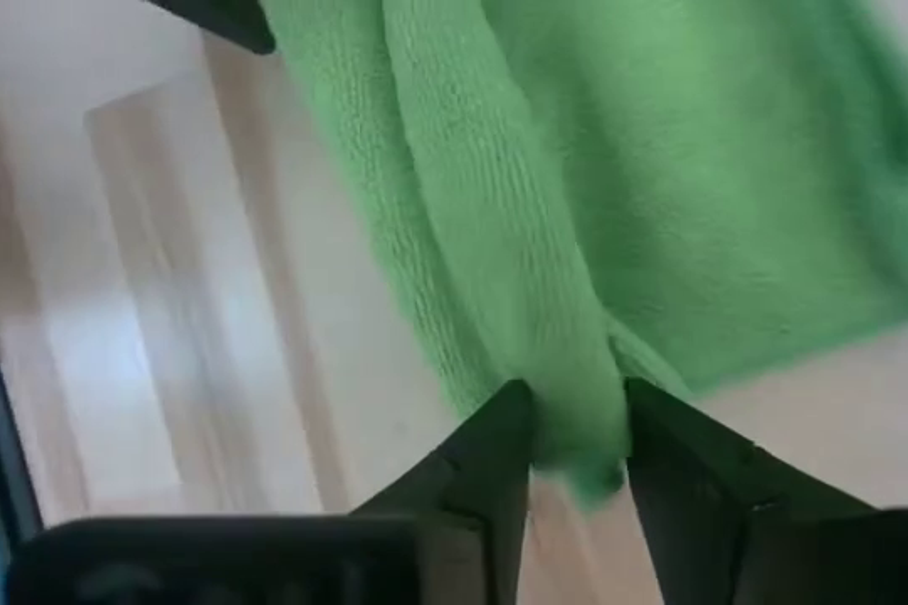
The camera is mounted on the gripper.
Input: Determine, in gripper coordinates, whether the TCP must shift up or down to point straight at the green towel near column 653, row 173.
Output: It's up in the gripper's frame.
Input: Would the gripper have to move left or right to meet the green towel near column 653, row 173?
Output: Right, as far as I can tell.
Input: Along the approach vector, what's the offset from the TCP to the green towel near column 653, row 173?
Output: Roughly 1.3 in.
